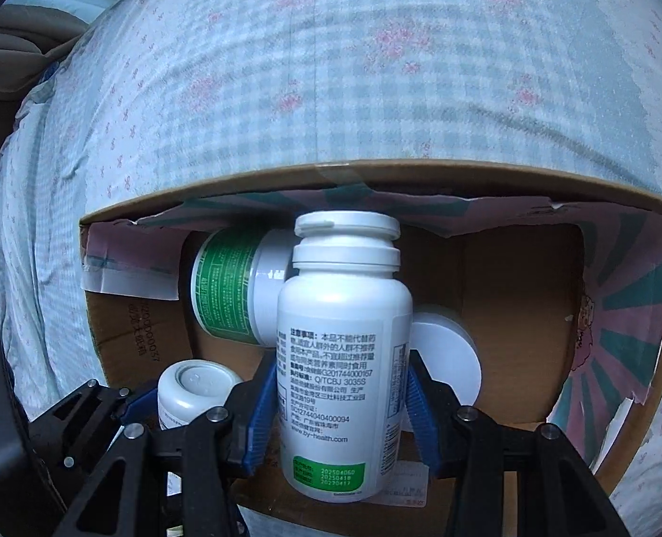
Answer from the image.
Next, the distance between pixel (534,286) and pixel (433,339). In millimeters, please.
77 millimeters
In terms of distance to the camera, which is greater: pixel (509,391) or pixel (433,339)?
Pixel (509,391)
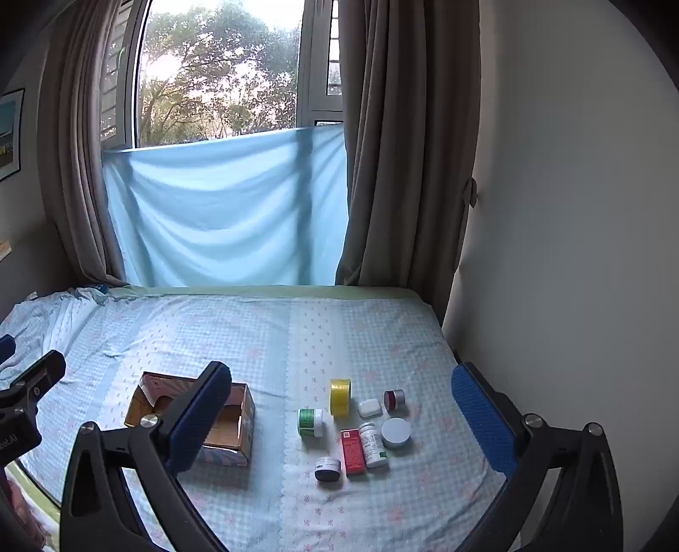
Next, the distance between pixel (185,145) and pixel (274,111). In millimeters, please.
417 millimeters
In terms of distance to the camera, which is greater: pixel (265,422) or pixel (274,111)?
Pixel (274,111)
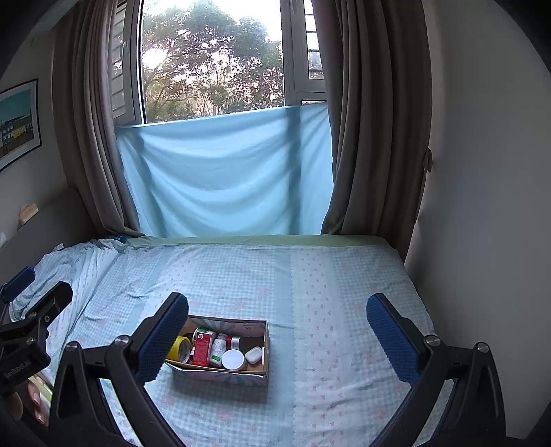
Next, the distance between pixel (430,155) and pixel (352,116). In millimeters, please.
404 millimeters
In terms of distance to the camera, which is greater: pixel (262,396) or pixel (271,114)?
Pixel (271,114)
